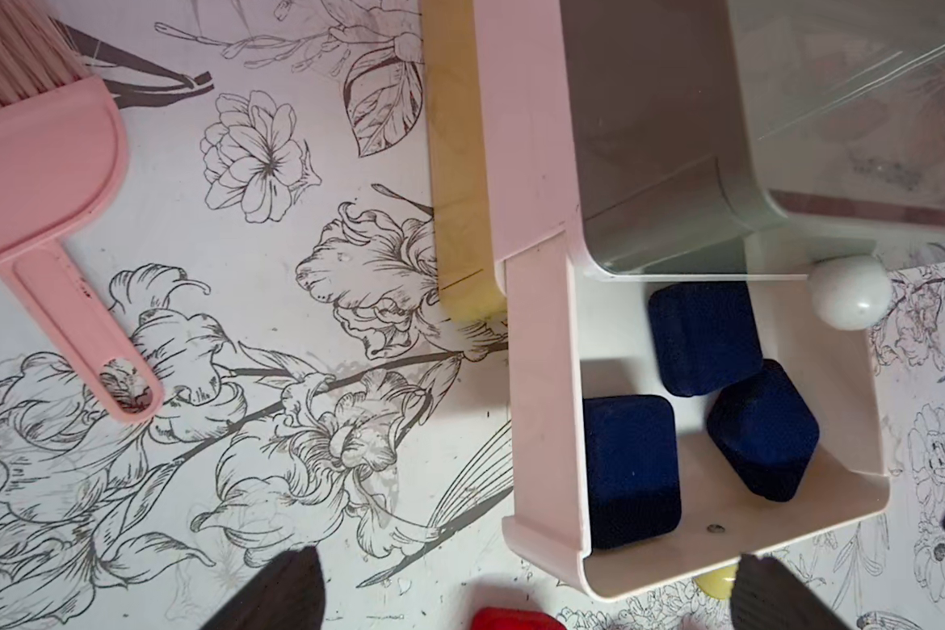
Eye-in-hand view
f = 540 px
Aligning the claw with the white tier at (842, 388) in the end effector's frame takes 16.7 centimeters right and 9.5 centimeters down.
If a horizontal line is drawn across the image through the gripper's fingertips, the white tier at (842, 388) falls above it.
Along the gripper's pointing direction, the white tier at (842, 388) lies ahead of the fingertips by 17.3 centimeters.
